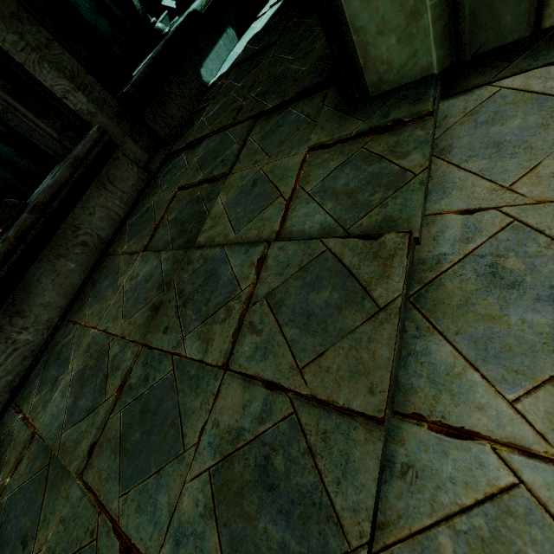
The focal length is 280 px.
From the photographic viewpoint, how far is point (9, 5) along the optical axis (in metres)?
2.53

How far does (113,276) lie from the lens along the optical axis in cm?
274

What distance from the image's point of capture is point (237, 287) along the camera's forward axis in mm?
1612

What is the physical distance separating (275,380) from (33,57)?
3766 millimetres

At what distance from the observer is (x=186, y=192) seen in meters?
2.85

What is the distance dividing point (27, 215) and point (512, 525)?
3.53 metres

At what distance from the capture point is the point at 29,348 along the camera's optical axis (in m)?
2.60

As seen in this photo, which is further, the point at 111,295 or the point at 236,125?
the point at 236,125

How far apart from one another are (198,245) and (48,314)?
1832 millimetres

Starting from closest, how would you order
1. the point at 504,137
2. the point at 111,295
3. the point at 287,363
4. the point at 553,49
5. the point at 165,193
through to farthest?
the point at 287,363 < the point at 504,137 < the point at 553,49 < the point at 111,295 < the point at 165,193

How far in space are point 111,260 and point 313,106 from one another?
2523 millimetres

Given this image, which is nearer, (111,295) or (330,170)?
(330,170)

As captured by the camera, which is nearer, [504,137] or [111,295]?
[504,137]

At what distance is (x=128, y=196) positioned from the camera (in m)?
3.29

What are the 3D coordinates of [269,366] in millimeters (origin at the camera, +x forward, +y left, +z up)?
(1266, 34, -409)

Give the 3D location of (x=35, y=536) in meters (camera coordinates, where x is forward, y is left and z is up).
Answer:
(1.56, 1.36, -1.46)

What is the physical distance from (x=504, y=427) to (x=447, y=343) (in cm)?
29

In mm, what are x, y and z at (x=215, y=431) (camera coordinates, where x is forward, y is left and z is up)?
(1264, 278, -705)

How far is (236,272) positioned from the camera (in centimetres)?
169

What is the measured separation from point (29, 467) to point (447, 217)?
9.85 ft

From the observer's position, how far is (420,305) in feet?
3.73

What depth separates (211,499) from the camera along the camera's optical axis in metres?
1.12

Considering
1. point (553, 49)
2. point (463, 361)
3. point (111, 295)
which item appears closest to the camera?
point (463, 361)
